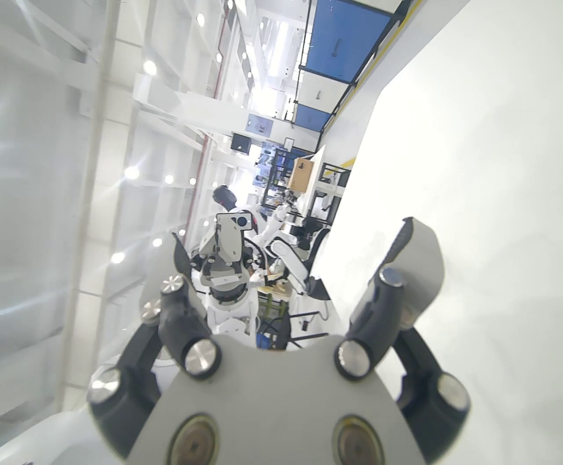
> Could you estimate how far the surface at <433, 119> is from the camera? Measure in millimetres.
311 mm.
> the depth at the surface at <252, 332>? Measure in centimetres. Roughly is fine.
41 cm.
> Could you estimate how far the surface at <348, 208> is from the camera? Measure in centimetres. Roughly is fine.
57 cm.
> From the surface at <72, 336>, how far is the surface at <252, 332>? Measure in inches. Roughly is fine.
219 in.
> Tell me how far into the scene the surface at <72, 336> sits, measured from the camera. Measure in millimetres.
3731 mm.
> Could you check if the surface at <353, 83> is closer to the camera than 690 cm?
Yes.
